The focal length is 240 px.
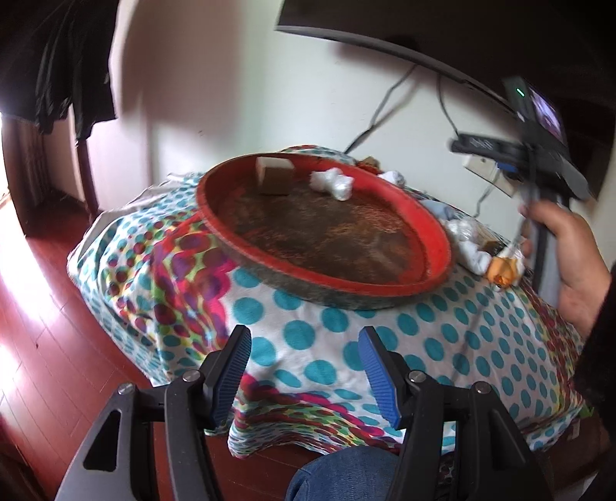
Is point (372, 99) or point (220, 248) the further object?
point (372, 99)

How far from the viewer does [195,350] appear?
0.869 feet

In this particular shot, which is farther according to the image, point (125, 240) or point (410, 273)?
point (125, 240)

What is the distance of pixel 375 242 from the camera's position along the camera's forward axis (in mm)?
291

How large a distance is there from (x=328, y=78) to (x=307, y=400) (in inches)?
24.87

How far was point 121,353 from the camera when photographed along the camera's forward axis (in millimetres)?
608

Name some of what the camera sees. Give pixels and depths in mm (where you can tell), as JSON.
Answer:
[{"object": "big round red tray", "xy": [431, 235], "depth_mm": 305}, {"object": "dotted cloth", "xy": [308, 328], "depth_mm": 176}, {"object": "tan cardboard box", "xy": [274, 175], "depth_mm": 307}, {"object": "blue cloth", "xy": [439, 208], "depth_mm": 366}, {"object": "crumpled clear plastic bag", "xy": [332, 184]}]

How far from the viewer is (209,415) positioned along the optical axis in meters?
0.060

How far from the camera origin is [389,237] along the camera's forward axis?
310mm

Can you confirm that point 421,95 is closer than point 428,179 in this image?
Yes

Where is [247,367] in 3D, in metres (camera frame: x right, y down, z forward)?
(-0.045, 0.081, 0.174)

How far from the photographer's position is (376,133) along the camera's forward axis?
493mm

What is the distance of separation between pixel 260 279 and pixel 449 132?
22.13 inches

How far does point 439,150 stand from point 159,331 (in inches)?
26.12

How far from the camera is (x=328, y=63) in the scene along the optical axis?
41.1 centimetres

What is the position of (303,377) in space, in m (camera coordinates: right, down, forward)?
(-0.001, 0.085, 0.166)

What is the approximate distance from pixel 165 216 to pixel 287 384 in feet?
1.289

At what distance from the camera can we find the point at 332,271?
0.231 meters
